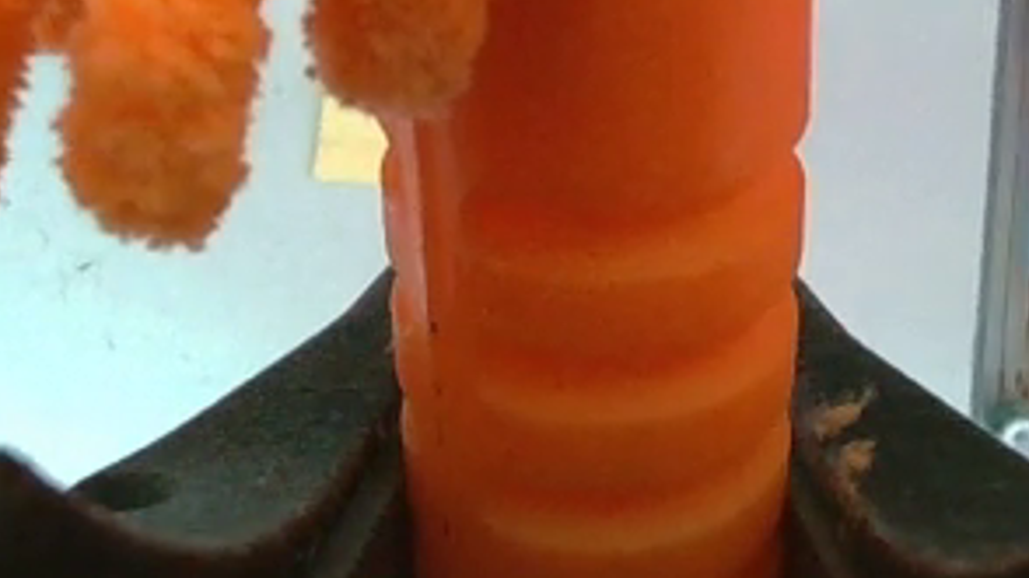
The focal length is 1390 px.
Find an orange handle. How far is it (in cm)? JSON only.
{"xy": [596, 225], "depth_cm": 7.5}
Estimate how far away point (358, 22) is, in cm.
6.4
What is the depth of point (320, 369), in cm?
9.9
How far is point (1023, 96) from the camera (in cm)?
64.7
